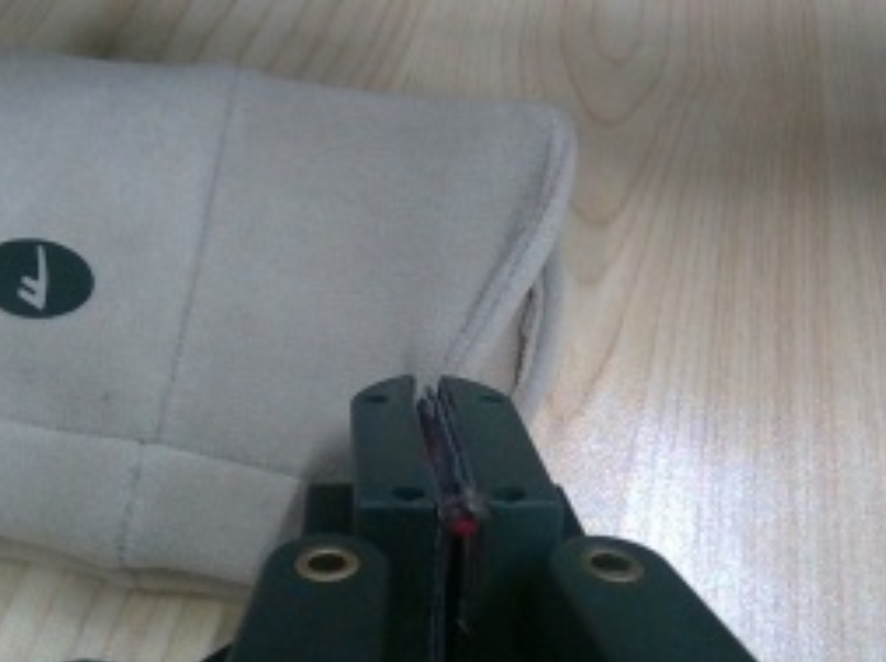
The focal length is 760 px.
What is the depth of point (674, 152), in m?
0.16
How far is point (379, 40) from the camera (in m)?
0.18
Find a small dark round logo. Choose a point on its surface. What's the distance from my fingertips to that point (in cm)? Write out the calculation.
Where the fingertips would meet: at (422, 464), depth ≈ 11.2 cm
Small dark round logo: at (36, 278), depth ≈ 11.6 cm
Forward = object depth - fingertip depth = 11.6 - 11.2 = 0.4 cm
Right of the fingertips ≈ -5.9 cm
Down from the fingertips ≈ -2.8 cm
Straight-line distance = √(forward² + right² + down²) = √(0.4² + (-5.9)² + (-2.8)²) = 6.5 cm
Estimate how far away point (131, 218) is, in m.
0.12
